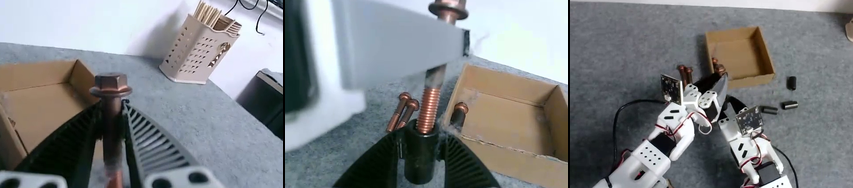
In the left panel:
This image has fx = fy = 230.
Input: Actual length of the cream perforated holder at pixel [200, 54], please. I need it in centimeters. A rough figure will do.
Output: 22
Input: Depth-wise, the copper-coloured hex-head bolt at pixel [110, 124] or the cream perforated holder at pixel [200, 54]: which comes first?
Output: copper-coloured hex-head bolt
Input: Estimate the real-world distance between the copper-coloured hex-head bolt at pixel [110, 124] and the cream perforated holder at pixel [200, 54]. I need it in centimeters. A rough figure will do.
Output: 52
